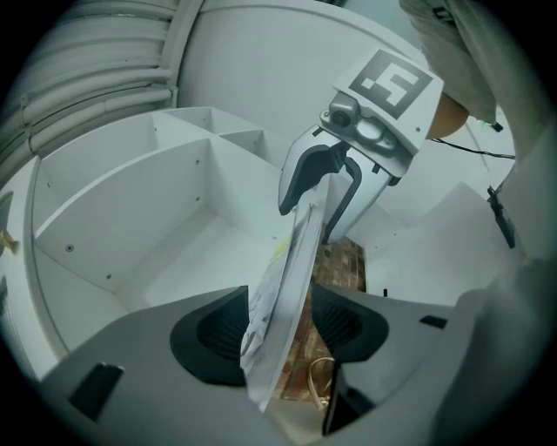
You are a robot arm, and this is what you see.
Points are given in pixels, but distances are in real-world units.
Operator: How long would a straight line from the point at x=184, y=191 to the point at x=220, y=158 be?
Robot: 12.7 centimeters
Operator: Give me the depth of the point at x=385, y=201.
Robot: 48.5 centimeters
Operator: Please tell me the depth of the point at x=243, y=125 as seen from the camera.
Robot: 48.2 centimeters
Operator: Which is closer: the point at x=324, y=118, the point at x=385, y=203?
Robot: The point at x=324, y=118
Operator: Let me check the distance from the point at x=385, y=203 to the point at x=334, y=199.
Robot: 23.1 centimeters
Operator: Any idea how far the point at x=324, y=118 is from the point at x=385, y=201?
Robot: 56.3 centimeters
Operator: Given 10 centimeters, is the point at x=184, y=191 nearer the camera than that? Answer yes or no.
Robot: No
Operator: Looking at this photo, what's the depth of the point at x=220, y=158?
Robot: 29.2 centimeters
